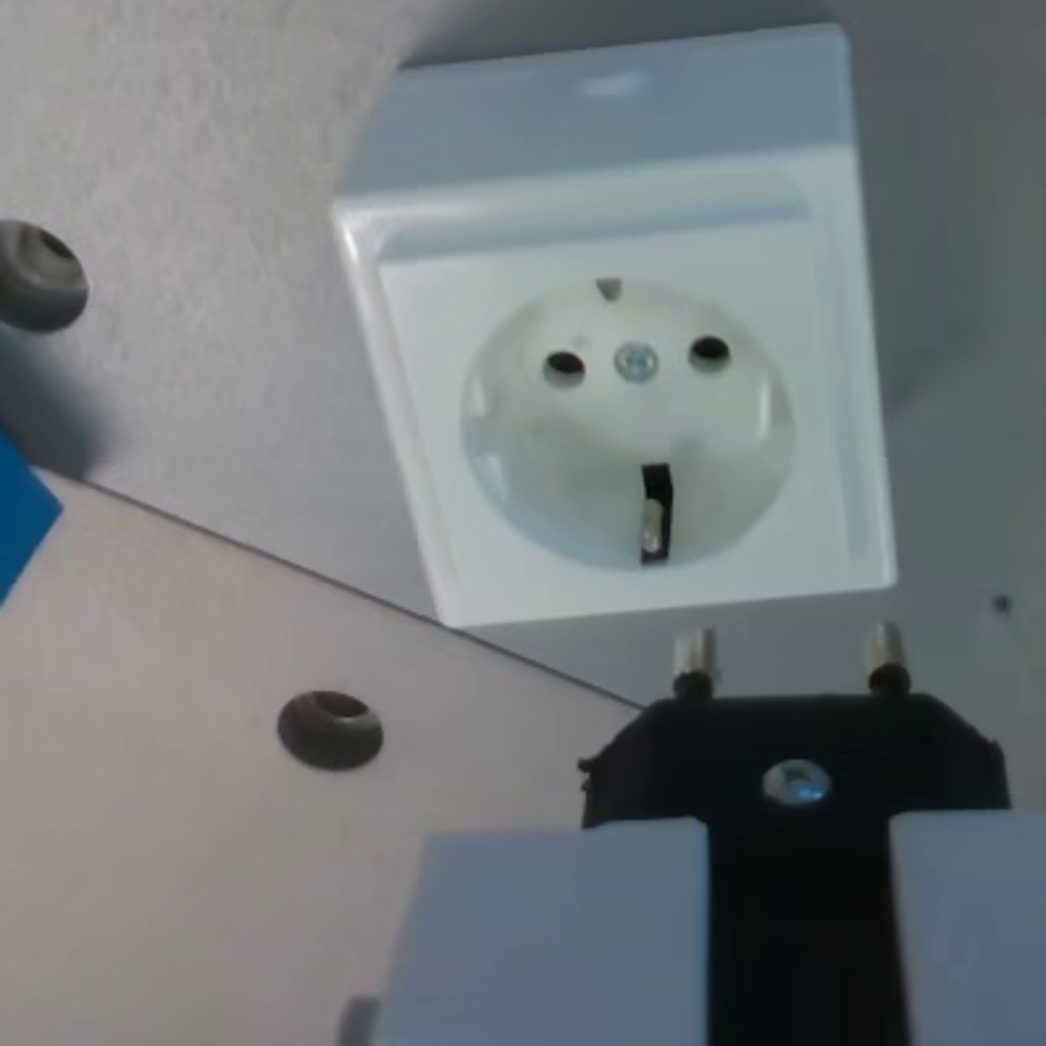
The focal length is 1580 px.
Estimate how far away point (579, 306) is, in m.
0.200
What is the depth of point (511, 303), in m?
0.183
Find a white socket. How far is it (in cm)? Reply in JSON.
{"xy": [605, 245], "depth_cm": 18.0}
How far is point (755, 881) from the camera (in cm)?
10.8
